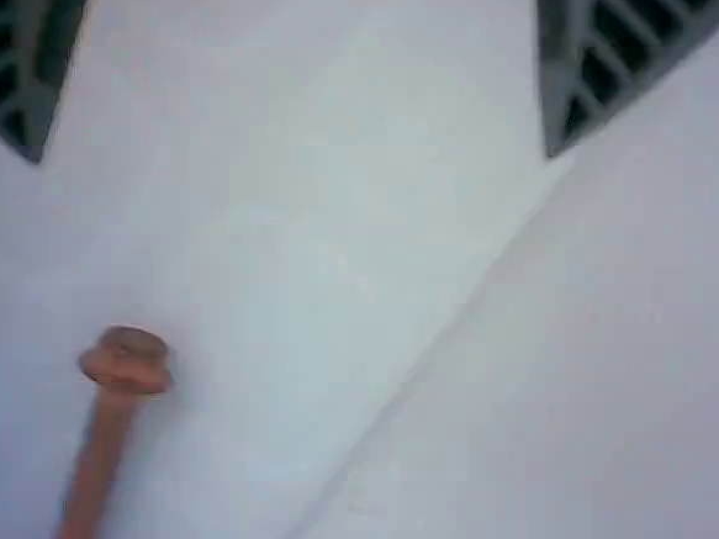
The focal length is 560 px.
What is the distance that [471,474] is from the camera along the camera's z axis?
0.265 m

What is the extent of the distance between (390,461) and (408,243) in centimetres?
10.2

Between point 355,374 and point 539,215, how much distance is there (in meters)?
0.118

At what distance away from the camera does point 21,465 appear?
248 millimetres

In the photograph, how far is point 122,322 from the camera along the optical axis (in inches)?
10.10

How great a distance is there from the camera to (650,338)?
27.8 cm

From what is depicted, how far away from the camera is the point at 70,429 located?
0.251 m

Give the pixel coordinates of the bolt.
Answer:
(102,442)

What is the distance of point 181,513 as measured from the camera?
0.253 m

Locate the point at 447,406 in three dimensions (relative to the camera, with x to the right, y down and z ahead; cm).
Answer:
(4.1, 6.4, 26.7)

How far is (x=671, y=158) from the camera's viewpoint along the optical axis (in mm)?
285

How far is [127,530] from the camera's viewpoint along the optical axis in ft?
0.821

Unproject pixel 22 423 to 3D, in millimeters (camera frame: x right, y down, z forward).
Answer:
(-152, 70, 250)

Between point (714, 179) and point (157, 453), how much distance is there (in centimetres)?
29.8

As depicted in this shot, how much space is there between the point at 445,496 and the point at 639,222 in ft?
0.530
